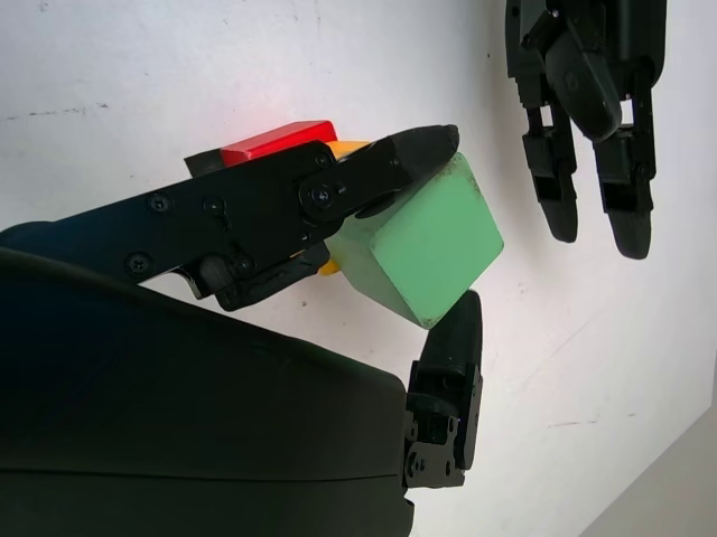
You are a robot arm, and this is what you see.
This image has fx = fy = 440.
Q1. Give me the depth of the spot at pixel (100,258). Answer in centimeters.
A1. 6.9

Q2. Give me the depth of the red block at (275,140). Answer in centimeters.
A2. 21.5

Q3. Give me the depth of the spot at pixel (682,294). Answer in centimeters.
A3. 56.9

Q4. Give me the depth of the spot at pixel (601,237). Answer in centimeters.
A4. 45.1

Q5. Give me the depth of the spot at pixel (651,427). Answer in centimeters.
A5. 60.7

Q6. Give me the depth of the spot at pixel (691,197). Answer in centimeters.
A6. 52.5

